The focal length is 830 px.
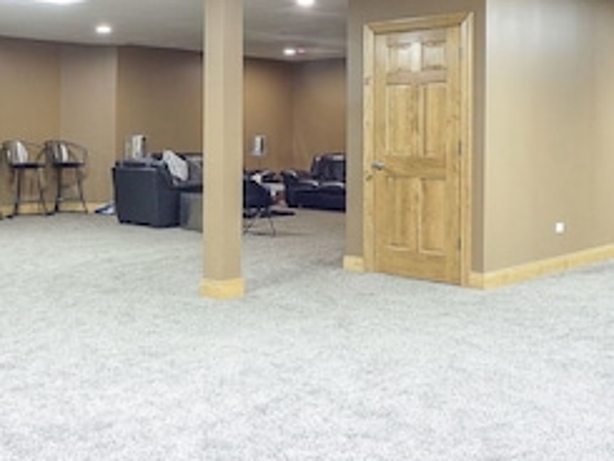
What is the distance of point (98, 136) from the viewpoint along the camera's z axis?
1297 centimetres

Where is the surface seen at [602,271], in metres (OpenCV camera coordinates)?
(2.61, 0.35, 7.41)

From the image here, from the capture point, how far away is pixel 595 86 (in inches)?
312

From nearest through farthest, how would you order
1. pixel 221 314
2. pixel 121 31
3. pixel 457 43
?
1. pixel 221 314
2. pixel 457 43
3. pixel 121 31

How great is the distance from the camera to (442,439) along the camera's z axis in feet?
10.8

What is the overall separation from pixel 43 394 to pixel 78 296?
2.29 m

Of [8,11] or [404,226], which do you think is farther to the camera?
[8,11]

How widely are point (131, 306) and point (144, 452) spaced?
2635 millimetres

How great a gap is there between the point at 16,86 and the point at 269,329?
8805 millimetres

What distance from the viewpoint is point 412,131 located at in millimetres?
6865

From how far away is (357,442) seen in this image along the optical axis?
324 centimetres

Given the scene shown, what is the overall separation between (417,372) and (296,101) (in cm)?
1255

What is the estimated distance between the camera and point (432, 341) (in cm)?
482

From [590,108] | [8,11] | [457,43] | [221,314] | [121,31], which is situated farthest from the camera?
[121,31]

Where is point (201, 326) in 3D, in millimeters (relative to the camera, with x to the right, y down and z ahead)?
(-641, 574, 5082)

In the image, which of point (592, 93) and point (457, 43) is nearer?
point (457, 43)

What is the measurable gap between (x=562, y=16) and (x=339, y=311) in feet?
12.2

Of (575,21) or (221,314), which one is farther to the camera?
(575,21)

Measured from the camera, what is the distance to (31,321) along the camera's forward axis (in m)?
5.18

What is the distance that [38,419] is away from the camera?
3.44m

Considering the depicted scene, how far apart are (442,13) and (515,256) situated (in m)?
2.08

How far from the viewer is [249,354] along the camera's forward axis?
4.47 meters

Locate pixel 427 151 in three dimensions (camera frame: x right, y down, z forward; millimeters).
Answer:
(987, -660, 6780)
